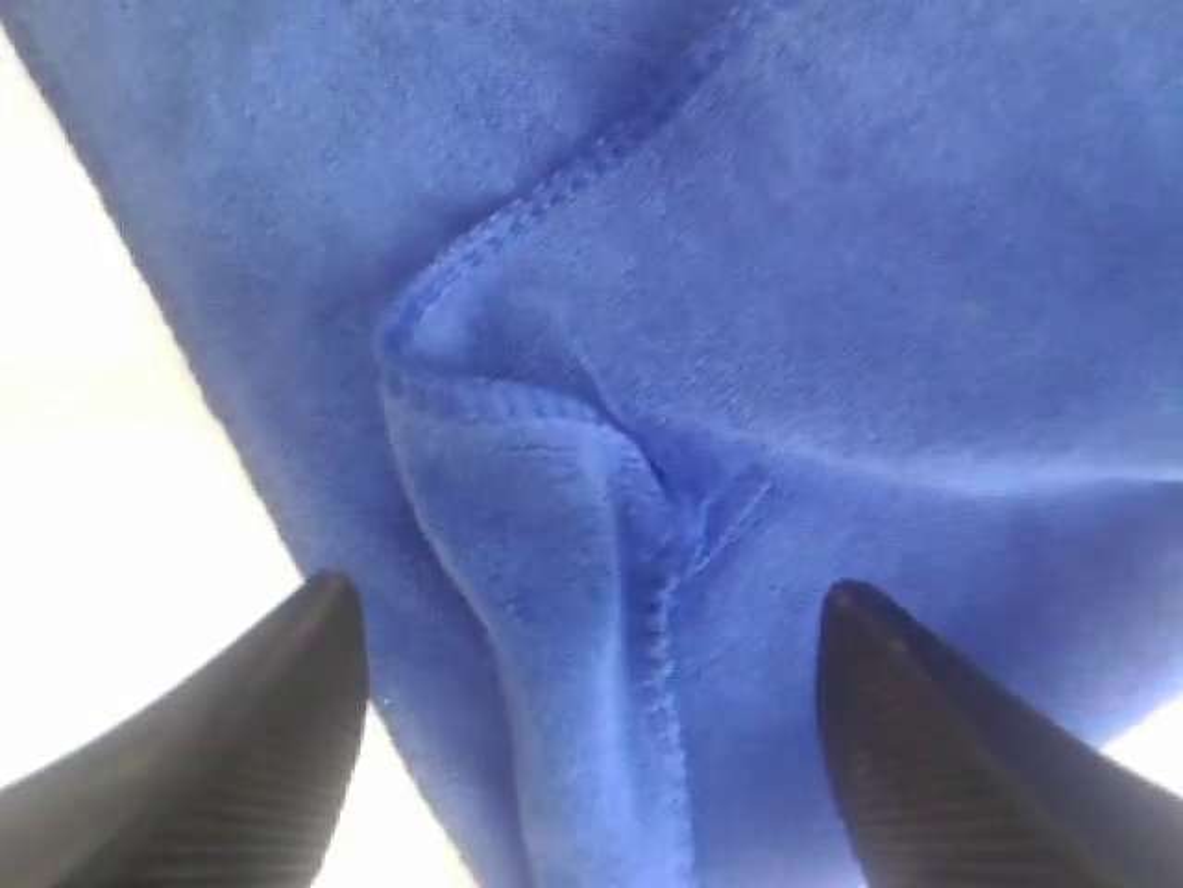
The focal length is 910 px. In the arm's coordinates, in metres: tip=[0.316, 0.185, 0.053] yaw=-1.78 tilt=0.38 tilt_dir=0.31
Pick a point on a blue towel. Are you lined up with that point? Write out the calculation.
Blue towel: pixel (758, 304)
Spot straight below the gripper: (624, 582)
Gap right in the image ≈ 0.021 m
Gap up in the image ≈ 0.049 m
Image right, in the arm's axes = (cos(yaw), sin(yaw)) = (cos(-1.78), sin(-1.78)) = (-0.208, -0.978)
Image up, in the arm's axes = (-sin(yaw), cos(yaw)) = (0.978, -0.208)
Move = gap right · image right + gap up · image up = 0.021 · (-0.208, -0.978) + 0.049 · (0.978, -0.208) = (0.044, -0.031) m
New position = tip + move = (0.316, 0.185) + (0.044, -0.031) = (0.360, 0.154) m
Length of the move = √(0.044² + (-0.031)²) = 0.054 m
Lined up (within 0.02 m)? 0.054 ≥ 0.02, so no
